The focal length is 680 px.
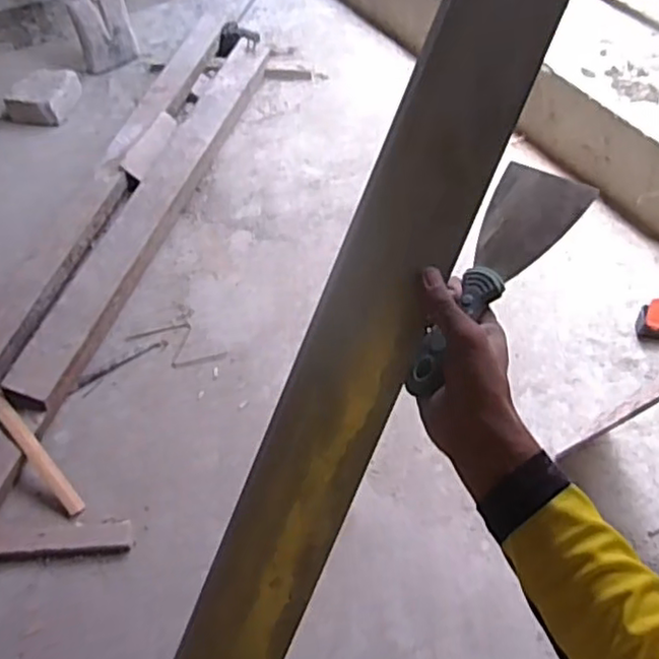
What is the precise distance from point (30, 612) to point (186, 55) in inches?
75.16

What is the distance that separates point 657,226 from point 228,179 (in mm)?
1314

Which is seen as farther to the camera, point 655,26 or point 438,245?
point 655,26

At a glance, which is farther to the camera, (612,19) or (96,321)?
(612,19)

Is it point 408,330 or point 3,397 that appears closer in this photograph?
point 408,330

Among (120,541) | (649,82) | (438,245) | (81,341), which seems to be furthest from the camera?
(649,82)

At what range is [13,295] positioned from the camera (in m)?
1.857

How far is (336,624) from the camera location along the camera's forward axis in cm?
136.0

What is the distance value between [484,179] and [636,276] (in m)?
1.585

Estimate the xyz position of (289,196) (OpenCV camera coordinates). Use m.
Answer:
(-0.122, -0.414, 2.138)

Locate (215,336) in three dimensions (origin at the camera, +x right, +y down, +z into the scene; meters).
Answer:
(-0.304, 0.021, 1.833)

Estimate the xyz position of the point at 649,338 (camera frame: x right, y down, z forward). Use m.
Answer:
(0.837, 0.025, 1.729)

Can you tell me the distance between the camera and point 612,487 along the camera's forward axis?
1.543m

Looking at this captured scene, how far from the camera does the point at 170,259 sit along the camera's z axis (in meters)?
2.041

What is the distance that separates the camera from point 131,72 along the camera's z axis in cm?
253.0

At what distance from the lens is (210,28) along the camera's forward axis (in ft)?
8.334

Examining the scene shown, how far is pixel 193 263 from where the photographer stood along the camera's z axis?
2.030 metres

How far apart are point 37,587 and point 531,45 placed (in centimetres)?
147.7

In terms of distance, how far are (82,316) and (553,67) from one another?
1527mm

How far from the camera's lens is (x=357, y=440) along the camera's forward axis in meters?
0.486

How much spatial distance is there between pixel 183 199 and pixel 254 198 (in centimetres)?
22.1

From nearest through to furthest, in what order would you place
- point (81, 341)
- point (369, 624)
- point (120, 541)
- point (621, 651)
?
point (621, 651) → point (369, 624) → point (120, 541) → point (81, 341)

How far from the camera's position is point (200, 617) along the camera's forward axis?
0.499 m
